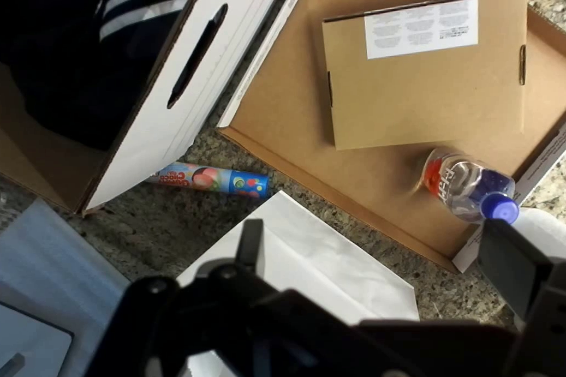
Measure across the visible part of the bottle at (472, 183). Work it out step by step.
True span ~ 6.2 cm
Endpoints: (458, 217), (481, 166)
Span in the image = sqrt((481 - 458)**2 + (217 - 166)**2) = 56 px
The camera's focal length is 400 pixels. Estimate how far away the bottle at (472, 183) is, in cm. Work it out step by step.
Depth = focal length * true span / span in the image = 400 * 6.2 / 56 = 44.3 cm
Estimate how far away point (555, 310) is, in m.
0.093
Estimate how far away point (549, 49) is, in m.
0.517
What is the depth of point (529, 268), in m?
0.128
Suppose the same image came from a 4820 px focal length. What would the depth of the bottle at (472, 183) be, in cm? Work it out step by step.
Depth = focal length * true span / span in the image = 4820 * 6.2 / 56 = 533.6 cm
